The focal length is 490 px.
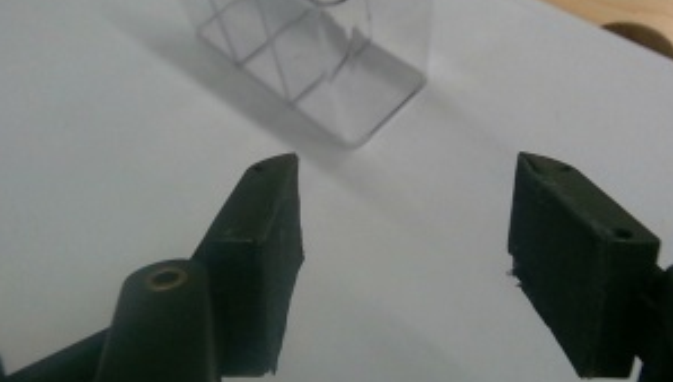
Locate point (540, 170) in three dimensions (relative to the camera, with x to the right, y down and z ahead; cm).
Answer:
(3.8, -0.4, 8.9)

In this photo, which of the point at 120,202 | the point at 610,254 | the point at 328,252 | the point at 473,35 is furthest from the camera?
the point at 473,35

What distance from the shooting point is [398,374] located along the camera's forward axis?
182 millimetres

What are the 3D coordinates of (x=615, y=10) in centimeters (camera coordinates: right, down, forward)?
(17.0, -11.0, 28.3)

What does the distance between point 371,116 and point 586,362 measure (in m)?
0.163

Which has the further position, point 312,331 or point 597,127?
point 597,127

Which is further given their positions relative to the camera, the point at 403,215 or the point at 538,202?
the point at 403,215

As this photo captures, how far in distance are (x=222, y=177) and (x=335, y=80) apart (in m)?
0.078

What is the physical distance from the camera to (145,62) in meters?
0.273

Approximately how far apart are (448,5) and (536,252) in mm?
217

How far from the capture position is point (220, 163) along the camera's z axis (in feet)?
0.771

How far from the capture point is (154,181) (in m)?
0.234

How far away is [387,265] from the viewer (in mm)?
202

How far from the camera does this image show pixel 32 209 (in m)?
0.234

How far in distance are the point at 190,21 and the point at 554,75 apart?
7.67 inches

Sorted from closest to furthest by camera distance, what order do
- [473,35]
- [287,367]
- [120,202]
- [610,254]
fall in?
[610,254] → [287,367] → [120,202] → [473,35]

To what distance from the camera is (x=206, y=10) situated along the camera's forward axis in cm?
23.8

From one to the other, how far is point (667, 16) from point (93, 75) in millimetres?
333

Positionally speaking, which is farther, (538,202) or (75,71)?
(75,71)

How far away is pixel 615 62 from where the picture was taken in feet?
0.784

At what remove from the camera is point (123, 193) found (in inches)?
9.18

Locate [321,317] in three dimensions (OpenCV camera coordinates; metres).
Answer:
(-0.005, 0.049, 0.195)

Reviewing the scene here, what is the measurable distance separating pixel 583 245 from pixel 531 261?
18 millimetres
